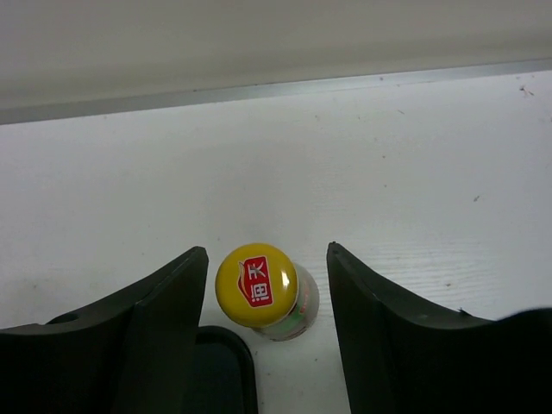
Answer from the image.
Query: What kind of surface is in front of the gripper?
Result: A flat white surface
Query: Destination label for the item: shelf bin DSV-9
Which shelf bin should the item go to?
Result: Shelf bin DSV-9
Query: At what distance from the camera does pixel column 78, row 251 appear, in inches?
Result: ~13.7 in.
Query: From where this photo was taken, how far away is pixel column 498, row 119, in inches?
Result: ~13.8 in.
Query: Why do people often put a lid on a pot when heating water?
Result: A lid traps heat, so the water boils faster.
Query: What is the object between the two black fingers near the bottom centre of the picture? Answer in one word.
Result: Bottle
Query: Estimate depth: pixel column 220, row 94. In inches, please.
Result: ~15.7 in.
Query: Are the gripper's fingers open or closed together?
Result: Open, with a gap between
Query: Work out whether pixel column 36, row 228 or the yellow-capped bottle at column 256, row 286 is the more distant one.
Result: Pixel column 36, row 228.
